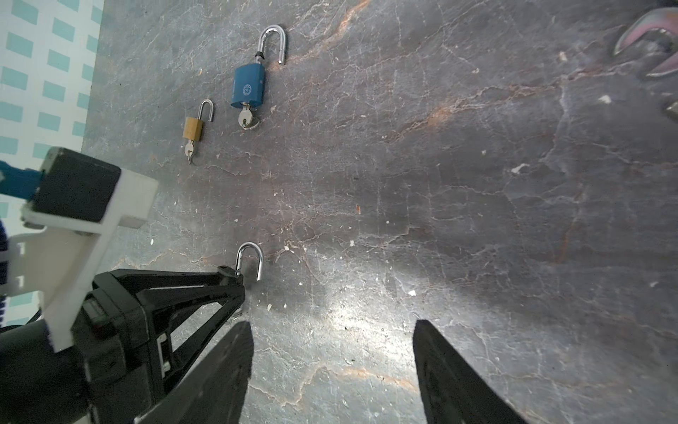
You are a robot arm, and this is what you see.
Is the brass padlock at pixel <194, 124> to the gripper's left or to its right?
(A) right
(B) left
(B) left
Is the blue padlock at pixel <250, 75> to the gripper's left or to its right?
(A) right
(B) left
(B) left
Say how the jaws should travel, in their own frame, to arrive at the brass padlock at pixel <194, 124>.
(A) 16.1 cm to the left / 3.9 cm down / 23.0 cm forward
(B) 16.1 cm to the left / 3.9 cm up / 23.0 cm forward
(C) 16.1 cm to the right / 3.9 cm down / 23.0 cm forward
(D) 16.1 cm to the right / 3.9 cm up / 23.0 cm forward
(B) 16.1 cm to the left / 3.9 cm up / 23.0 cm forward
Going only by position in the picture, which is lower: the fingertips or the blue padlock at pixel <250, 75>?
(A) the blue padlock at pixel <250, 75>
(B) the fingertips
(B) the fingertips
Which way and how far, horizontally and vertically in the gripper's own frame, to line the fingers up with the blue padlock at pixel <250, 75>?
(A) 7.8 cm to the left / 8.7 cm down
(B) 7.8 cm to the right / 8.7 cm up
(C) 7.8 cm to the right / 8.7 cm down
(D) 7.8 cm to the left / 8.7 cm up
(D) 7.8 cm to the left / 8.7 cm up
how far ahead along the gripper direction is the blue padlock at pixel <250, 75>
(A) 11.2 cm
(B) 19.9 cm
(B) 19.9 cm
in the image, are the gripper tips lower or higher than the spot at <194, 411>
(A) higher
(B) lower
(A) higher
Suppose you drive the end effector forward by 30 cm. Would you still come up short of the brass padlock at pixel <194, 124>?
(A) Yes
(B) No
(B) No
